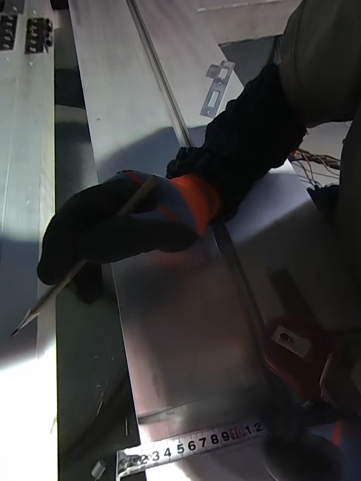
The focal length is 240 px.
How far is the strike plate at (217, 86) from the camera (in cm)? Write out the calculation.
Edge pixels: (224, 60), (203, 116)
Physical span ~ 12.5 cm
Span in pixels = sqrt((224 - 203)**2 + (116 - 60)**2) = 60 px
Depth = focal length * physical span / span in pixels = 240 * 12.5 / 60 = 50.0 cm
